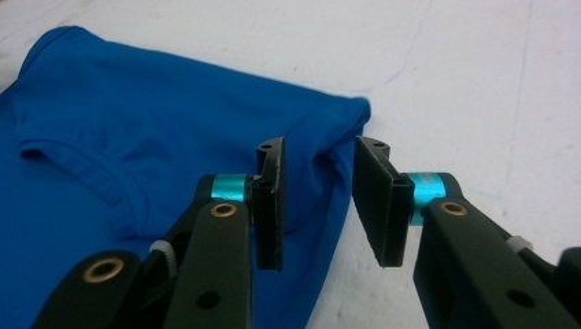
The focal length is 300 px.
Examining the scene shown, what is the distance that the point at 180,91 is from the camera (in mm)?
215

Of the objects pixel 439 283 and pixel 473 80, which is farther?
pixel 473 80

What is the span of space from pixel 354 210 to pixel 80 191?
168 mm

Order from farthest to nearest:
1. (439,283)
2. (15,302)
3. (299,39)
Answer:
(299,39) > (15,302) > (439,283)

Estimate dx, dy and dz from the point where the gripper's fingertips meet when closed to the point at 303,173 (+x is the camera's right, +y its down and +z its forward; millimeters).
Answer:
(-2, -2, 42)

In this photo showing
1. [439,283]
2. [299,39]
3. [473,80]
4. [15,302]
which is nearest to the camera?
[439,283]

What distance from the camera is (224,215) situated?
6.9cm

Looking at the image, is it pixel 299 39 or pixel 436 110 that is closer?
pixel 436 110

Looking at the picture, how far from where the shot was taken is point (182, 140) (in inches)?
7.44

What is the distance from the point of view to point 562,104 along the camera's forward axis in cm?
16.8

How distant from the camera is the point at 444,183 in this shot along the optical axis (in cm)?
8.0

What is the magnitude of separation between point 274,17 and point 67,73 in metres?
0.18

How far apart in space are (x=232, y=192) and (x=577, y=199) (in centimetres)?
15.8

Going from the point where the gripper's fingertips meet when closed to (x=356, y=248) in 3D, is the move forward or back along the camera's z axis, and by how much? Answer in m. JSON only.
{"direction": "forward", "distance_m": 0.028}

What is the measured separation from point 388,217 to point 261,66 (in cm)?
19.3

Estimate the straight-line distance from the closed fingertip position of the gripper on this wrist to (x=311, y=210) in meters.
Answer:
0.04

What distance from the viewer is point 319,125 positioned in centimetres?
16.4

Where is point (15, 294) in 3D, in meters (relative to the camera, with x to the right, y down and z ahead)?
(-0.140, 0.067, 0.152)

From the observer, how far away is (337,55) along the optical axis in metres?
0.23

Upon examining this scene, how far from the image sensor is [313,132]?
16.4 centimetres

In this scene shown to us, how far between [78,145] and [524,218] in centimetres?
26.5

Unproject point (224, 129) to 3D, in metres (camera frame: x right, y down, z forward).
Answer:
(-0.041, -0.021, 0.185)

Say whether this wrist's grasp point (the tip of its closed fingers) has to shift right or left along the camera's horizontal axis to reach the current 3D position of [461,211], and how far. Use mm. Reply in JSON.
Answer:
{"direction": "right", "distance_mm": 31}

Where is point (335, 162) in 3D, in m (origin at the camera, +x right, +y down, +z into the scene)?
(0.024, -0.001, 0.159)

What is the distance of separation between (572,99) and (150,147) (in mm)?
254

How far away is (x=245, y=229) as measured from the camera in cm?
6.4

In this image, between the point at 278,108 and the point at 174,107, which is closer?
the point at 278,108
